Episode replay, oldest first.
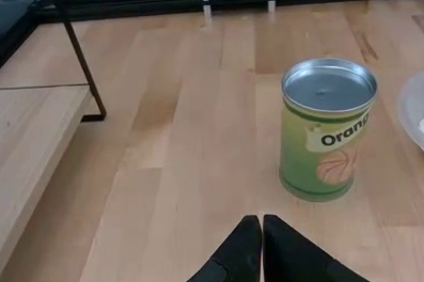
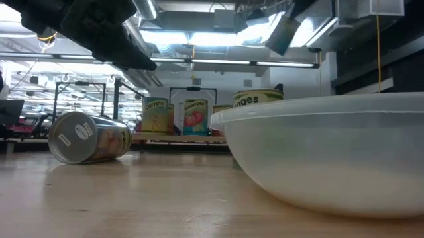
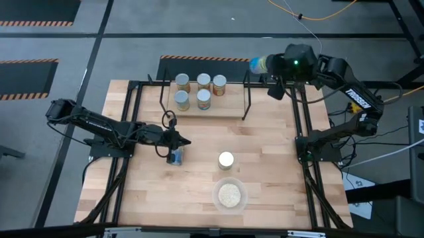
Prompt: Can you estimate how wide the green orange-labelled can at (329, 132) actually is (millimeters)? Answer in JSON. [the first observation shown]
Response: {"result_mm": 60}

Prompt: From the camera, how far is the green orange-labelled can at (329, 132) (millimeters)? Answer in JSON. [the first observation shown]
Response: {"result_mm": 245}

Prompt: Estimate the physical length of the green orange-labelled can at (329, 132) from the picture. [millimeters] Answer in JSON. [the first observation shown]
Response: {"result_mm": 113}

